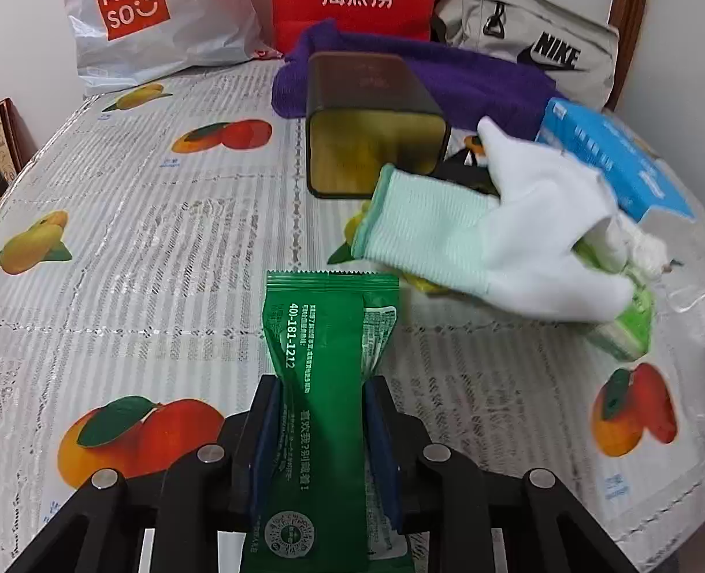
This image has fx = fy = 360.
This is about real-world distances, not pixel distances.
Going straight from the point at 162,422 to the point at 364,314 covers 9.4 centimetres.
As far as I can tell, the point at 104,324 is 14.5 centimetres from the camera.
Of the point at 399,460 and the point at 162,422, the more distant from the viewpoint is the point at 162,422.
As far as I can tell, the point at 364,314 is 13.9 centimetres from the camera.
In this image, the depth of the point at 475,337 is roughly 16.2 centimetres.
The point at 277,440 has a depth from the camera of 9.8 centimetres.
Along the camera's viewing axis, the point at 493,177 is 15.9 centimetres out.
